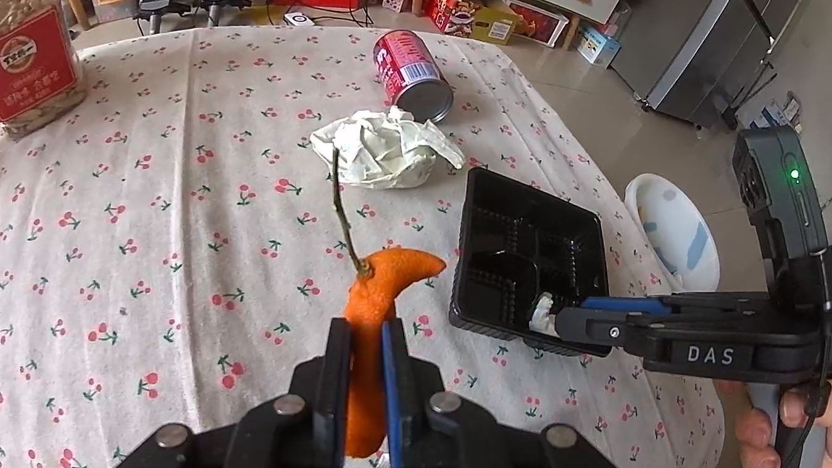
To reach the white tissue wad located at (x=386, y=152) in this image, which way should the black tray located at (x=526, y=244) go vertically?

Up

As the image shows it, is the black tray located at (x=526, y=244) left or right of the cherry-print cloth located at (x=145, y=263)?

Right

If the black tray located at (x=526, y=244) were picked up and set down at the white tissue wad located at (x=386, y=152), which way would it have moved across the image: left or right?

Left

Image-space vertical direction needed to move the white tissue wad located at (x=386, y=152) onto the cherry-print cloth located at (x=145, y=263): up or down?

Down

